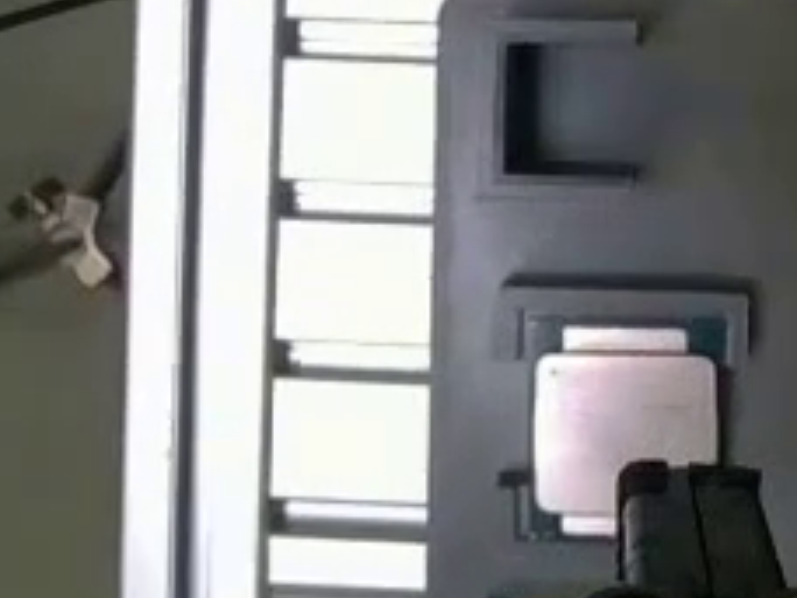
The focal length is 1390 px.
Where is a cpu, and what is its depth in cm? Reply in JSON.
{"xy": [623, 424], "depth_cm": 31.8}
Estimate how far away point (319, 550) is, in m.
0.343
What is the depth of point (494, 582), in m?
0.333
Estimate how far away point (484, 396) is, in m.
0.333
